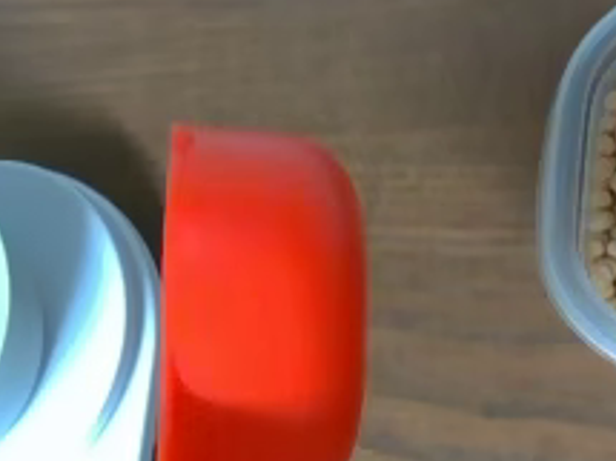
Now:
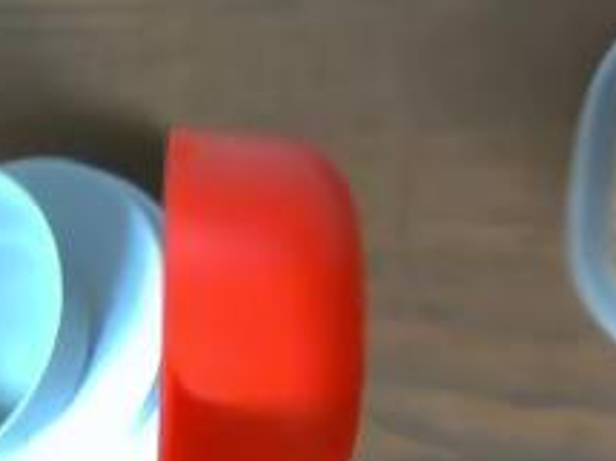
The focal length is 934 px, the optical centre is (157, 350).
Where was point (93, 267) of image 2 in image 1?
[47, 272]
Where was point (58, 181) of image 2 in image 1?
[11, 183]
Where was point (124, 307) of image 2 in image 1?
[79, 314]
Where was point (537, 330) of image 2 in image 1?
[508, 337]
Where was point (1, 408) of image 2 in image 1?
out of view
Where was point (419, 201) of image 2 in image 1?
[387, 204]
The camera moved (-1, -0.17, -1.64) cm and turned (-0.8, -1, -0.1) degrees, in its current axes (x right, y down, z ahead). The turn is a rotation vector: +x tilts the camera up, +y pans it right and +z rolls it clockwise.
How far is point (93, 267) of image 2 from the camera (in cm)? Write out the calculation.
Match in image 1: (47, 272)
Lens distortion: small
Corrected for the turn = (47, 272) rotated by (0.8, 1, 0.1) degrees = (64, 259)
Disparity in x = 64 − 93 = -29 px
Pixels from centre = 64 − 157 = -93 px
Depth = (focal length × move right − pixels from centre × move ahead) ÷ disparity = (934 × (-1) − (-93) × (-1.64)) ÷ (-29) = (-934 − 152.52) ÷ (-29) = -1086.52 ÷ (-29) = 37.5 cm
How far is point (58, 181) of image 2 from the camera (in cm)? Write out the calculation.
Match in image 1: (11, 183)
Lens distortion: small
Corrected for the turn = (11, 183) rotated by (0.8, 1, 0.1) degrees = (28, 170)
Disparity in x = 28 − 58 = -30 px
Pixels from centre = 28 − 157 = -129 px
Depth = (focal length × move right − pixels from centre × move ahead) ÷ disparity = (934 × (-1) − (-129) × (-1.64)) ÷ (-30) = (-934 − 211.56) ÷ (-30) = -1145.56 ÷ (-30) = 38.2 cm
